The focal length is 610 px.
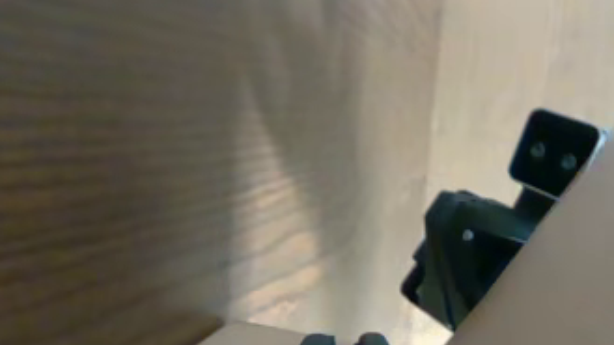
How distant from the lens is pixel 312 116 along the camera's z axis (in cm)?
39.4

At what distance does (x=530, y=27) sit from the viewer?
33.59 inches

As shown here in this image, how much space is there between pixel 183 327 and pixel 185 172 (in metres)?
0.066

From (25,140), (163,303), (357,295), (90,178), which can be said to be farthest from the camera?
(357,295)

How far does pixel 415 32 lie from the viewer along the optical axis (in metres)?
0.706

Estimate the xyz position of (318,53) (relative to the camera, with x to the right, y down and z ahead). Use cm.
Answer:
(0.8, -7.7, 39.0)

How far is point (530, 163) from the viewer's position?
31.7cm

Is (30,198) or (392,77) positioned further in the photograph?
(392,77)

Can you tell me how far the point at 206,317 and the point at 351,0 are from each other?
0.268 meters

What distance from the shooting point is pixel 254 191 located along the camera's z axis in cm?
31.6

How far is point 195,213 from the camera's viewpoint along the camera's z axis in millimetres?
258

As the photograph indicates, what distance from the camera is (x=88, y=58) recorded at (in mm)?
181

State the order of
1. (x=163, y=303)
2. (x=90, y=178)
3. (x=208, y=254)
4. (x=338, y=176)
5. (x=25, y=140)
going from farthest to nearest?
(x=338, y=176) → (x=208, y=254) → (x=163, y=303) → (x=90, y=178) → (x=25, y=140)

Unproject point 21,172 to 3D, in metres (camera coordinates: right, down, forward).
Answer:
(-0.075, 0.000, 0.163)

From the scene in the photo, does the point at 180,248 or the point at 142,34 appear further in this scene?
the point at 180,248

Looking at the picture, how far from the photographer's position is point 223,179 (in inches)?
11.03

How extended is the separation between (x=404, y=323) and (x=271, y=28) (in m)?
0.614

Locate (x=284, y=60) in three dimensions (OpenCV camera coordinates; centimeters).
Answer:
(-1.2, -6.2, 33.4)

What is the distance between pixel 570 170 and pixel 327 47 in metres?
0.180

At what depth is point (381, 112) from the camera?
1.956 ft

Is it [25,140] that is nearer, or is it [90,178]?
[25,140]

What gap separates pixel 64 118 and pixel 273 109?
6.38 inches

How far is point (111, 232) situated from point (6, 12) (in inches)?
3.14
